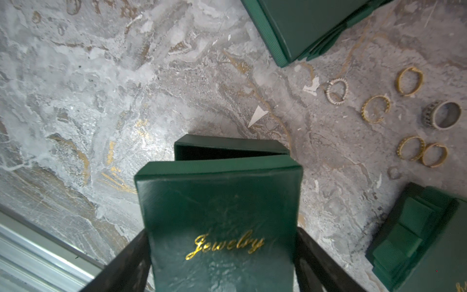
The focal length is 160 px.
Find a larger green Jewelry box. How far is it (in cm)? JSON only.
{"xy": [219, 205], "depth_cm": 8.0}
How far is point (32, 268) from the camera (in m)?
0.193
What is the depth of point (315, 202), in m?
0.156
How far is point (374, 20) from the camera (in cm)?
12.2
